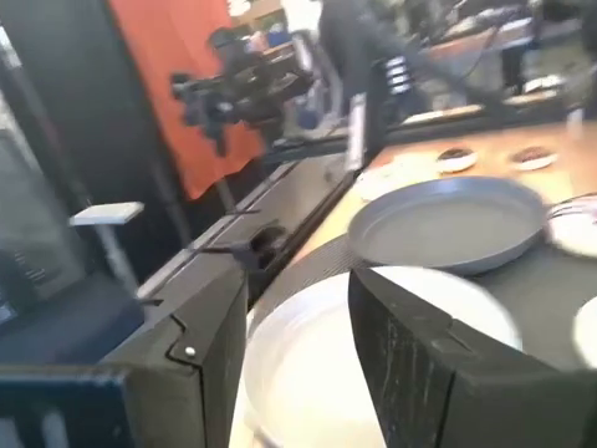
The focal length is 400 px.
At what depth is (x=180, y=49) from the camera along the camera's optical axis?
2170 millimetres

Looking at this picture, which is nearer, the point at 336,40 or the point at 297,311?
the point at 297,311

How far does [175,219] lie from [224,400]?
7.493 feet

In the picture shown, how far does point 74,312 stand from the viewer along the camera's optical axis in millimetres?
895

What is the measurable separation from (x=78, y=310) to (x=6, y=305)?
192 mm

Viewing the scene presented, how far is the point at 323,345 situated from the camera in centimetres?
34.0

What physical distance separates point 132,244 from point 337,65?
5.439ft

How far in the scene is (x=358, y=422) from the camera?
0.871 ft

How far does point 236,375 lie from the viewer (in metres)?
0.096

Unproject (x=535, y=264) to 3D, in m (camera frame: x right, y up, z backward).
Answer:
(0.203, -0.035, -0.363)

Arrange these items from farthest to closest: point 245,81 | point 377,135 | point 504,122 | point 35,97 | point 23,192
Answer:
point 35,97 → point 23,192 → point 245,81 → point 377,135 → point 504,122

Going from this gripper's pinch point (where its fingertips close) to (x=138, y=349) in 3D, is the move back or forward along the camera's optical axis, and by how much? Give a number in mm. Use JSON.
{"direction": "back", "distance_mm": 49}

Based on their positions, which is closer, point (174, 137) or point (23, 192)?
point (23, 192)

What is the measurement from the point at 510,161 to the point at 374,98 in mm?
282

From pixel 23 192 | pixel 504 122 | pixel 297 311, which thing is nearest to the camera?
pixel 297 311

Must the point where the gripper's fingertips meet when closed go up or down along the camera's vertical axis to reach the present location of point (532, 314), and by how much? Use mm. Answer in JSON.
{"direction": "down", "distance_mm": 48}

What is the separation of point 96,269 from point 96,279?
45 millimetres

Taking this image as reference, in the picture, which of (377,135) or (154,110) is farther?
(154,110)

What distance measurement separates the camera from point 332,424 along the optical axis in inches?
10.58

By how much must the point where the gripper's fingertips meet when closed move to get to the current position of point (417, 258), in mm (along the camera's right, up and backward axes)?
(117, -16, -308)

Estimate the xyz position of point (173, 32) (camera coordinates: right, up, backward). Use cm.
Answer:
(-68.0, 103.8, -213.2)

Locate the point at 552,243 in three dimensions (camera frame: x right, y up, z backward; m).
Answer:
(0.227, -0.017, -0.380)

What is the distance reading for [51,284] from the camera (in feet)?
3.220

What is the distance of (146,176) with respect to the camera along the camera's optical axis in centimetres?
209.8

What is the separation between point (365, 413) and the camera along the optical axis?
0.887 feet

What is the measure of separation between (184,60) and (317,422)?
7.482ft

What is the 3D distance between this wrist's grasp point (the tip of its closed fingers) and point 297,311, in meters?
0.270
